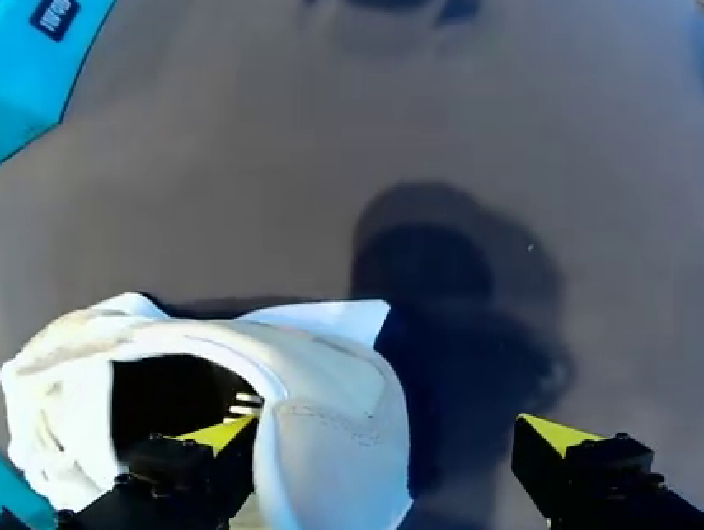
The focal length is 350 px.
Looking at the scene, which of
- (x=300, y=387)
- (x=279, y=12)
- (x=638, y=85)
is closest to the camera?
(x=300, y=387)

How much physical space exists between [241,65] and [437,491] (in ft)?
0.934

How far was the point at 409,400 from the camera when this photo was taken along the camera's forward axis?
0.534ft

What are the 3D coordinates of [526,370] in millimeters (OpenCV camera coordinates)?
(87, 53, 154)

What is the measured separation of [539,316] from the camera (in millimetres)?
155

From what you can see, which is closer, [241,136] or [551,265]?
[551,265]

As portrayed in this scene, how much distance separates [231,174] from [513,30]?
0.197 meters

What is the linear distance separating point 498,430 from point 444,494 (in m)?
0.048

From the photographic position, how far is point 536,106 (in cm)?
16.4

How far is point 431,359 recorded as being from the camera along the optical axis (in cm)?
16.3

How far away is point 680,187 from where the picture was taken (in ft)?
0.469

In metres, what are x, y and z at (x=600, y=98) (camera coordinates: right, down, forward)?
(0.149, -0.108, 0.157)

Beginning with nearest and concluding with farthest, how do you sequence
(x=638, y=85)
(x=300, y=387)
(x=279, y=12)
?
(x=300, y=387)
(x=638, y=85)
(x=279, y=12)

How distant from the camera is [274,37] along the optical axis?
0.196 m

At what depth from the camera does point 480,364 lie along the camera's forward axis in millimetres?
158

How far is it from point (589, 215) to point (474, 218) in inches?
2.62

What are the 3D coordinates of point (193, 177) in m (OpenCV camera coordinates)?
(-0.098, -0.054, 0.194)

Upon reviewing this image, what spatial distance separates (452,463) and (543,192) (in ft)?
0.494

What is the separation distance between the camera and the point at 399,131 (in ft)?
0.575

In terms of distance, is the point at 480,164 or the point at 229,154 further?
the point at 229,154

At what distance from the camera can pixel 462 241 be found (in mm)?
165

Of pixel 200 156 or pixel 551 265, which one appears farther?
pixel 200 156

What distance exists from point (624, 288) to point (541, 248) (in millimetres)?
56
